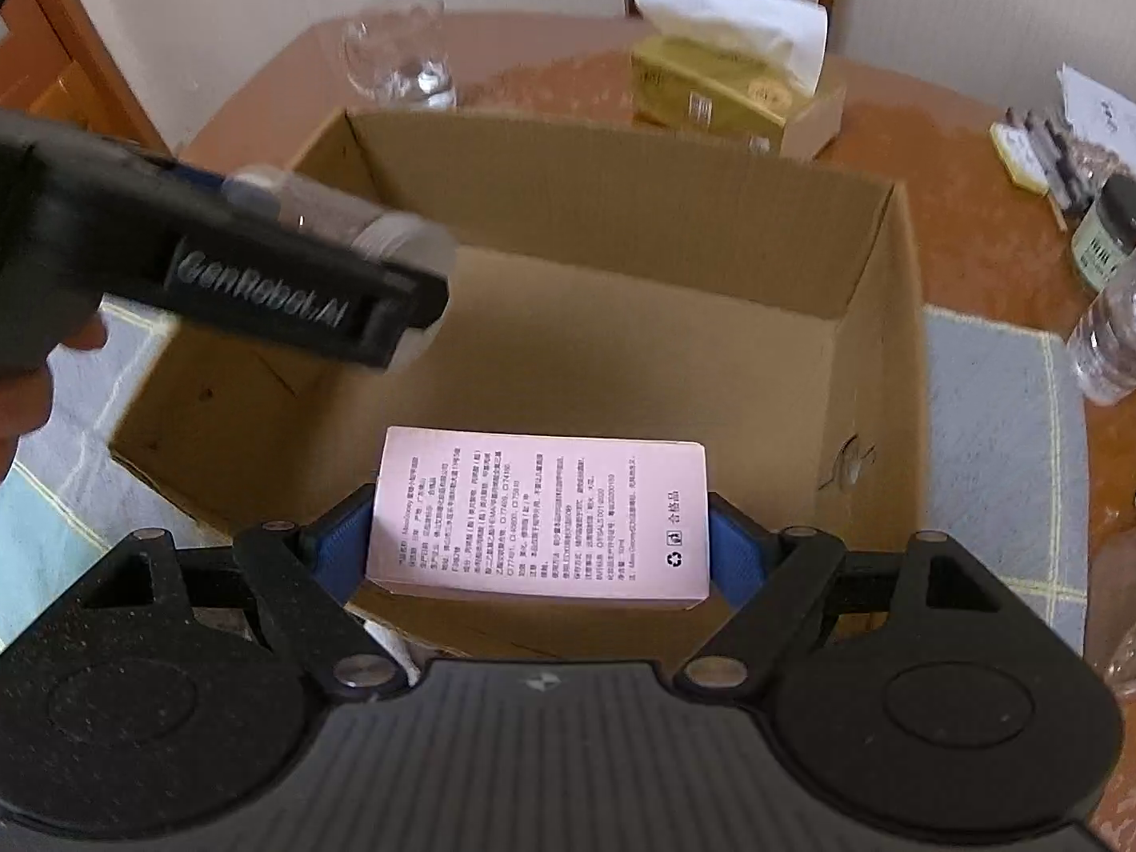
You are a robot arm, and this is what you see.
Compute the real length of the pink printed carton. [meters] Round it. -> 0.07 m
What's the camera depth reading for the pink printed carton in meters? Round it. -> 0.12 m
